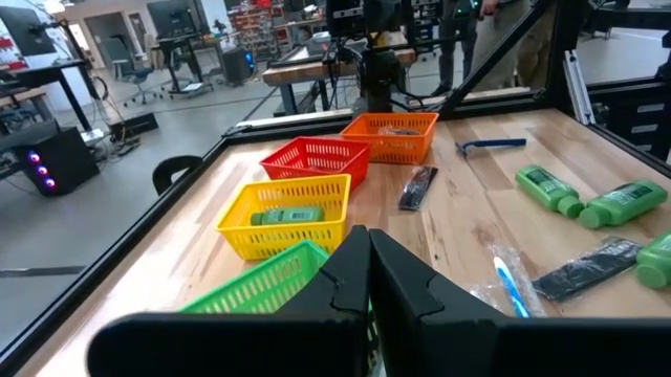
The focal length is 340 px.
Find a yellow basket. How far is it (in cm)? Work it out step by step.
Location: (257, 242)
Edges: (220, 223), (345, 212)
Size in pixels = sqrt((345 - 220)**2 + (223 - 212)**2) = 125 px
True size ~ 18.7 cm
Depth = focal length * true size / size in pixels = 340 * 18.7 / 125 = 50.9 cm
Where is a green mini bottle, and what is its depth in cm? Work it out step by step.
Location: (640, 195)
Edges: (615, 189), (629, 219)
Size in pixels = sqrt((629 - 615)**2 + (219 - 189)**2) = 33 px
True size ~ 4.2 cm
Depth = focal length * true size / size in pixels = 340 * 4.2 / 33 = 43.3 cm
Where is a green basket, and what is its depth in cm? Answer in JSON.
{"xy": [257, 292], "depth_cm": 37.2}
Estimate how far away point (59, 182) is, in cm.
321.2
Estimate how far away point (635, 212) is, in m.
0.424
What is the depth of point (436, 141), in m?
0.764
